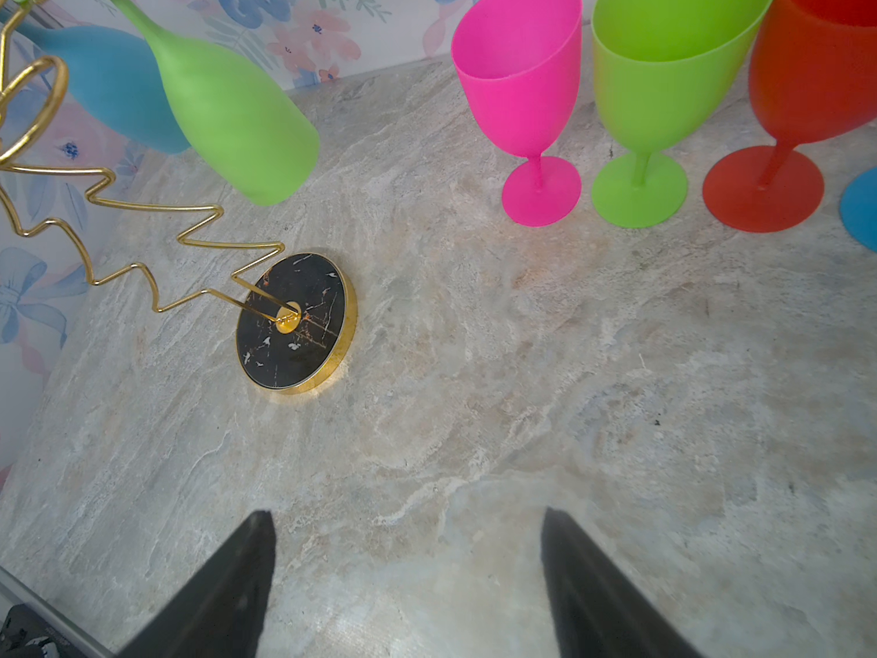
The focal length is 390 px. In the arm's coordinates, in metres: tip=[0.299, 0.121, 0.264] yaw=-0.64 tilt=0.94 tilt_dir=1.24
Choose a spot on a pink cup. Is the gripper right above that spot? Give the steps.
Pink cup: at (519, 36)
Where the gripper would land: (524, 504)
Offset right in the picture ≈ 0.050 m
Offset up in the picture ≈ 0.295 m
Picture right, in the arm's axes = (cos(yaw), sin(yaw)) = (cos(-0.64), sin(-0.64)) = (0.802, -0.597)
Picture up, in the arm's axes = (-sin(yaw), cos(yaw)) = (0.597, 0.802)
Move = offset right · picture right + offset up · picture up = 0.050 · (0.802, -0.597) + 0.295 · (0.597, 0.802) = (0.216, 0.207) m
Target = tip + move = (0.299, 0.121) + (0.216, 0.207) = (0.515, 0.328) m
Distance to move = √(0.216² + 0.207²) = 0.299 m
Lined up (within 0.02 m)? 0.299 ≥ 0.02, so no
